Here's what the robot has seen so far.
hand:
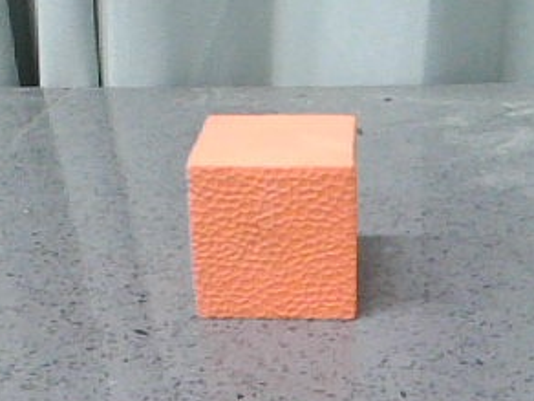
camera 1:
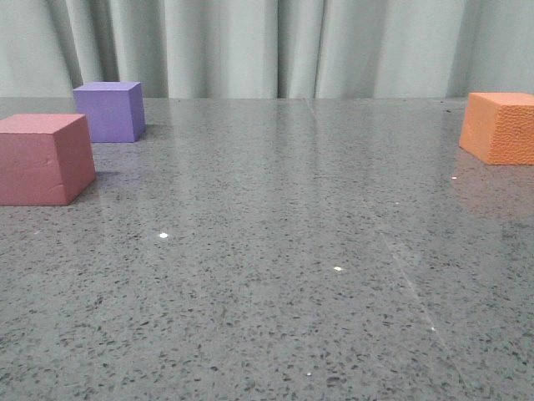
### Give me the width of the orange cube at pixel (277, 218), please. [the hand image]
Roughly 5.8 cm

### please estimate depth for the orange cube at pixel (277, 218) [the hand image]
Roughly 31.5 cm

